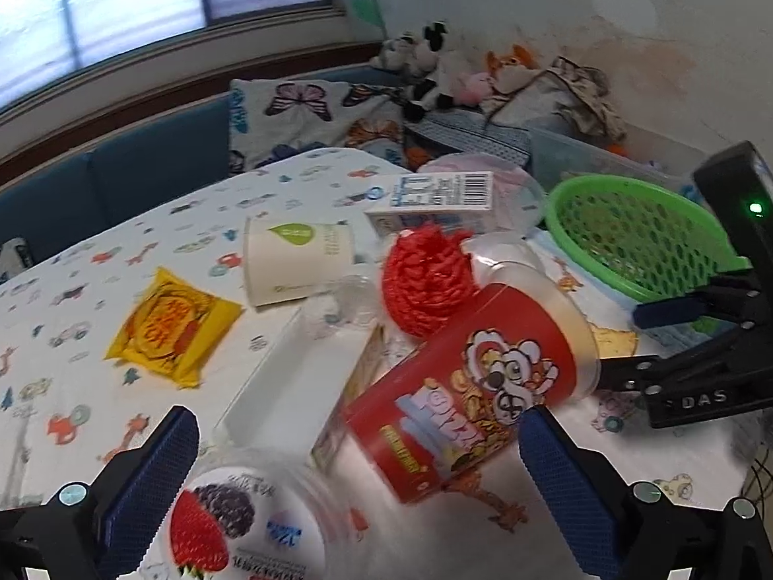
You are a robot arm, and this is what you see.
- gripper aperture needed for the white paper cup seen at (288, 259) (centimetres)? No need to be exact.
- Approximately 8 centimeters
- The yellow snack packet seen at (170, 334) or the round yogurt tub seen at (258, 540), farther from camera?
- The yellow snack packet
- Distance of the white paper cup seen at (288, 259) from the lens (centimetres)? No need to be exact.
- Approximately 30 centimeters
